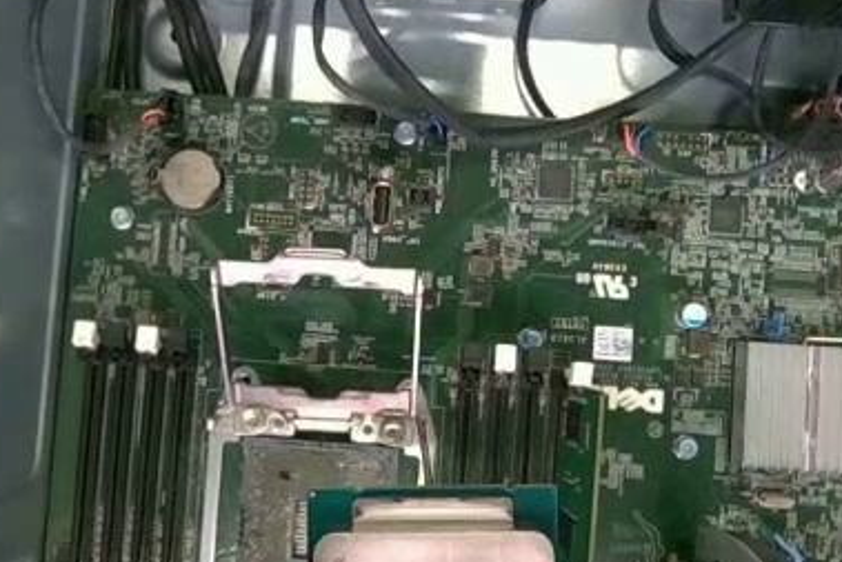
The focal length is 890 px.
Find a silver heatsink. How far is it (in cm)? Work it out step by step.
Position in the image: (805, 396)
Endpoints: (804, 471), (810, 345)
Apparent size = √((810 - 804)² + (471 - 345)²) = 126 px
Real size ≈ 4.1 cm
Depth = focal length × real size / apparent size = 890 × 4.1 / 126 = 29.0 cm
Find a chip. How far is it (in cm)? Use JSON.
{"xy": [727, 212], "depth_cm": 29.7}
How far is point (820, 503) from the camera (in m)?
0.289
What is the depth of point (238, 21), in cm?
32.1
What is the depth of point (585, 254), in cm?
29.7
